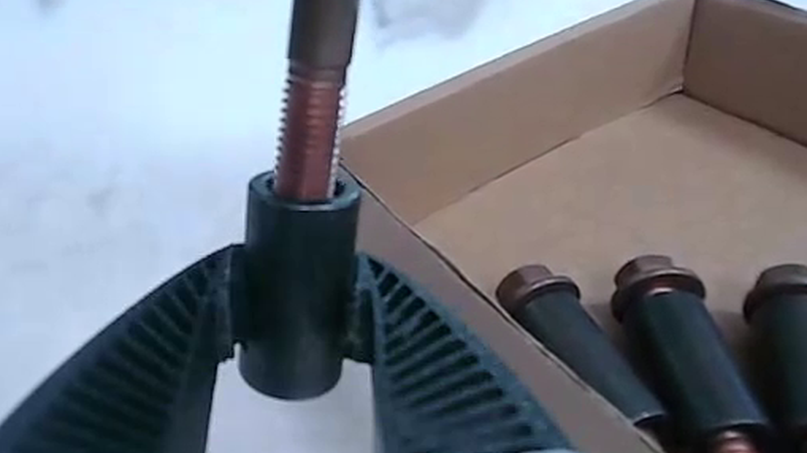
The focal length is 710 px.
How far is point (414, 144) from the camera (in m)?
0.211
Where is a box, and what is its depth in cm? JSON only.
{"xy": [646, 129], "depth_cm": 25.3}
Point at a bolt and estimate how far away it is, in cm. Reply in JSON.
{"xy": [657, 303], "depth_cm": 16.8}
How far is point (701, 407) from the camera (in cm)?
14.5
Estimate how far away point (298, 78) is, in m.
0.107
